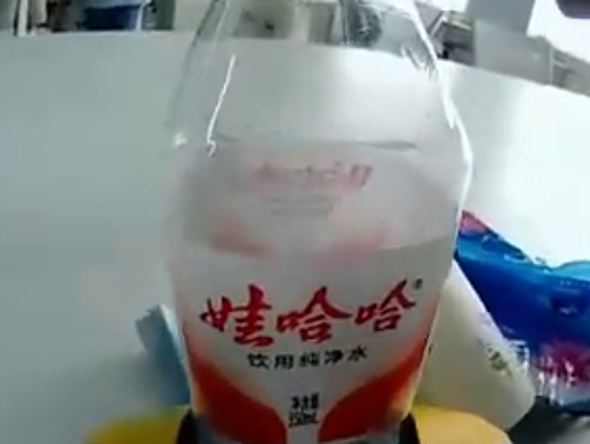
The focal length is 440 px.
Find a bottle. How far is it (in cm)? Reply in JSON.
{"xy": [321, 147], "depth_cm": 6.1}
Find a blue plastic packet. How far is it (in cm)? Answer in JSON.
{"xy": [563, 315], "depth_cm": 16.6}
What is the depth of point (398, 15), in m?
0.062
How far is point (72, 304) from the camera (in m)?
0.207
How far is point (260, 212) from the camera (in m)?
0.063
